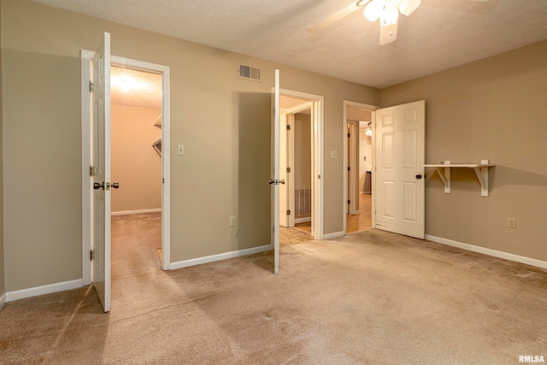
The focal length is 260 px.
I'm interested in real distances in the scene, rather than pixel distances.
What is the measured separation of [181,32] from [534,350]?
11.8 feet

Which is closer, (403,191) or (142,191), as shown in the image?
(403,191)

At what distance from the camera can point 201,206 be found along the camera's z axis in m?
2.91

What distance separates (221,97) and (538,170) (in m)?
3.53

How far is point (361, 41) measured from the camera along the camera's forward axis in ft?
9.01

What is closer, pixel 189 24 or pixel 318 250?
pixel 189 24

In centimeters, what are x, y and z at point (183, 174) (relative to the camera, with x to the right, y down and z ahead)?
(-95, -8, 279)

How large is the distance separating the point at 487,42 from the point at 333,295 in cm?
304

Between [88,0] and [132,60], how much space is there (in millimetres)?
516

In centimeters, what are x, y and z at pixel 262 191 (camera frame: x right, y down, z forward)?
(-13, 12, 332)

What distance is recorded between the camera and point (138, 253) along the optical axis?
10.8 feet

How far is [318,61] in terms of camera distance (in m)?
3.30

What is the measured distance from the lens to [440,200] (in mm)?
3719

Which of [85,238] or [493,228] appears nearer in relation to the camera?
[85,238]

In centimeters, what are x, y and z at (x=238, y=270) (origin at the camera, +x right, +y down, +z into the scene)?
(-36, 91, 272)

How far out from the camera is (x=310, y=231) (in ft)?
14.5

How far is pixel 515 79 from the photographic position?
2.97m

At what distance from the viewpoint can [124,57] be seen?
2480 mm

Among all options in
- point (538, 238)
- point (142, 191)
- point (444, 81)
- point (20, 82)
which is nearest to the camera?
point (20, 82)

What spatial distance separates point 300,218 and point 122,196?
160 inches

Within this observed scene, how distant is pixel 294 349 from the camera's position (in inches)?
59.5

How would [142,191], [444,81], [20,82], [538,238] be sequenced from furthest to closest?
1. [142,191]
2. [444,81]
3. [538,238]
4. [20,82]

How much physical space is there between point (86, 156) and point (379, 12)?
102 inches
